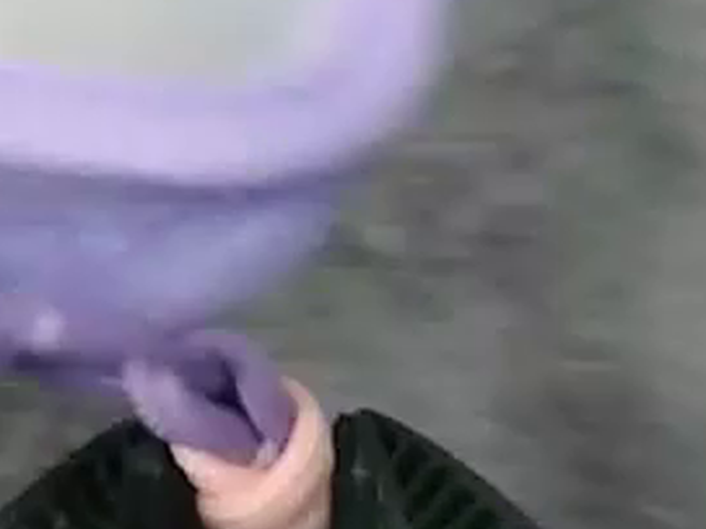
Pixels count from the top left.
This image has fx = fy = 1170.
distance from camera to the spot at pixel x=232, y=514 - 12.2 centimeters
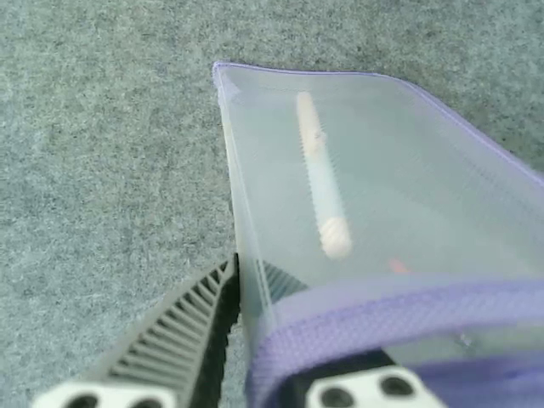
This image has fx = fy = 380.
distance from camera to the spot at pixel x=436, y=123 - 25.5 centimeters
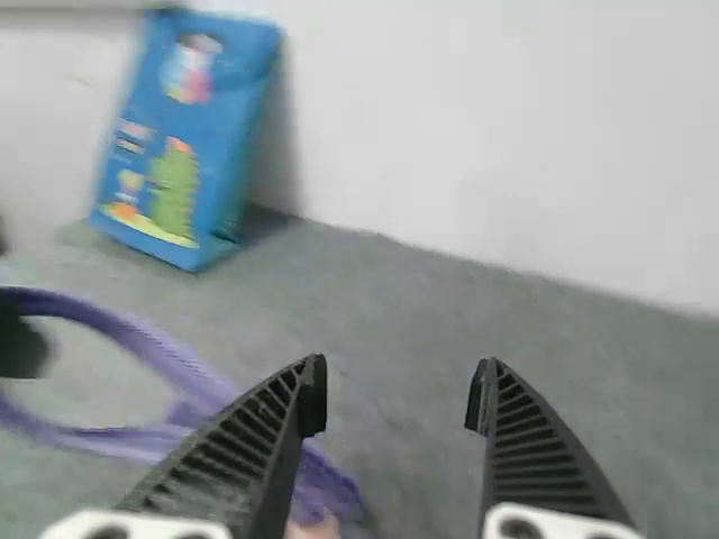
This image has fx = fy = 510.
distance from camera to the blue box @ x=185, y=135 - 51.7 centimeters
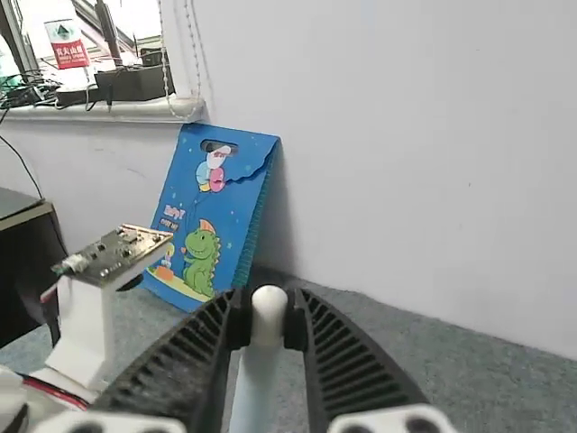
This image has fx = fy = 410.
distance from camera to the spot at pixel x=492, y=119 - 38.4 centimeters
